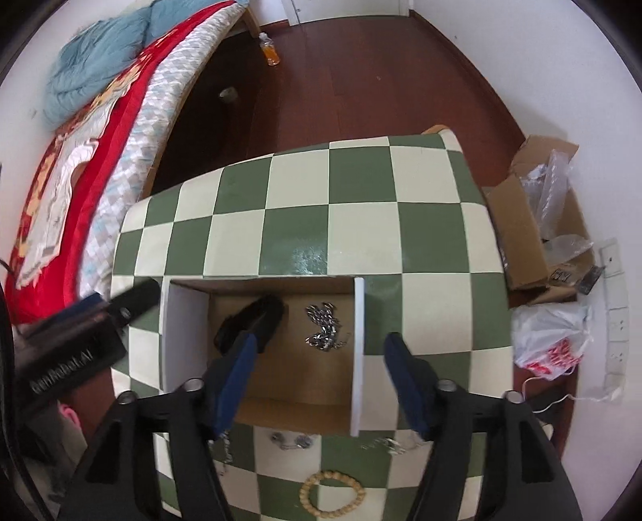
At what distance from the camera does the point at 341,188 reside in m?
0.259

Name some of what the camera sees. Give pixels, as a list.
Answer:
- red cover (104, 140)
- orange bottle (271, 50)
- beige bead bracelet (332, 496)
- silver chain (324, 327)
- white plastic bag (549, 341)
- thin chain (391, 444)

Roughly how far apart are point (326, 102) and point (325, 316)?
3.116 feet

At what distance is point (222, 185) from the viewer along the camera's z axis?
293 millimetres

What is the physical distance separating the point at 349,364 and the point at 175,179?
1064mm

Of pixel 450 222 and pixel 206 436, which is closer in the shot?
pixel 206 436

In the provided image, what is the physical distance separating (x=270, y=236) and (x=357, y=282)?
13.2 centimetres

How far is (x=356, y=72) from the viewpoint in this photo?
0.858 metres

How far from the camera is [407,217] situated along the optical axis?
0.782 feet

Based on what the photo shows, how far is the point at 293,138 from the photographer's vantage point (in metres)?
0.817

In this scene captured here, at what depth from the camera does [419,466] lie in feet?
0.591

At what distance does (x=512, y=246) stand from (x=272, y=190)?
0.586 meters

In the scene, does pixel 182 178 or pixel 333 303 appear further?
pixel 182 178

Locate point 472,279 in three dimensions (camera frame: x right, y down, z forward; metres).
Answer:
(0.152, 0.006, 0.212)

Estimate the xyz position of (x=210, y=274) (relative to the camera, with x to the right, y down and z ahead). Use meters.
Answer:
(-0.125, 0.002, 0.267)

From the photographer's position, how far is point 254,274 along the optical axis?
257mm

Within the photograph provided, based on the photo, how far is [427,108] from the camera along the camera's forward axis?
75.0 cm

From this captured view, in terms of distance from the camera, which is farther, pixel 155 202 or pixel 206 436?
pixel 155 202
